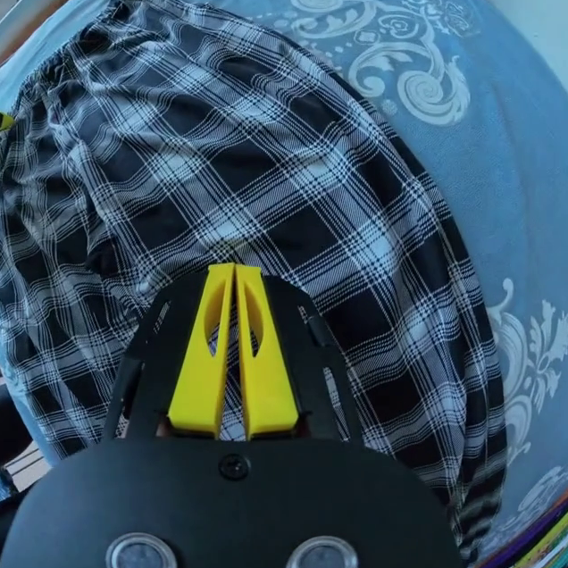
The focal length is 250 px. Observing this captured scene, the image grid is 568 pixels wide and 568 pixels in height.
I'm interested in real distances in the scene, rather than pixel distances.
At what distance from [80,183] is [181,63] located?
0.111 metres

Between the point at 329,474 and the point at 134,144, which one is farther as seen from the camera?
the point at 134,144

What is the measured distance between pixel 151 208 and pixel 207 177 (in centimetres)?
3.8

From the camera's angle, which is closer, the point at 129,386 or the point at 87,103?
the point at 129,386

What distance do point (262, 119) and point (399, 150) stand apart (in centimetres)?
7.9

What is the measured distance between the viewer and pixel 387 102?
126 millimetres

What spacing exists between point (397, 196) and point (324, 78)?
7.9cm

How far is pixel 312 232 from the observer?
129 mm

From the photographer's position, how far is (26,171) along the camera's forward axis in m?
0.123

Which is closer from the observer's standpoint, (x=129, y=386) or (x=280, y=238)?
(x=129, y=386)

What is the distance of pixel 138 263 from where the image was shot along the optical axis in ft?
0.415

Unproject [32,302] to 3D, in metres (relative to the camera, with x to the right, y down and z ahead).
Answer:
(-0.195, 0.017, 0.130)

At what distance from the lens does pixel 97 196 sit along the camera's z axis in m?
0.118

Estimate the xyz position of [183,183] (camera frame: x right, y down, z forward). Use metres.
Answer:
(-0.056, -0.058, 0.128)

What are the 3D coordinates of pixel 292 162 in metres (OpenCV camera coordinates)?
(0.007, -0.065, 0.127)

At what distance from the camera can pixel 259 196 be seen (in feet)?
0.422

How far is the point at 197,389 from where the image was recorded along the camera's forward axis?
0.063 meters

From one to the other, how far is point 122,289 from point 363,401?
0.508 ft

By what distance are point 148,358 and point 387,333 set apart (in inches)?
4.47

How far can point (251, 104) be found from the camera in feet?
0.405

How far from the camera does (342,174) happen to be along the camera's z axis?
0.125 metres
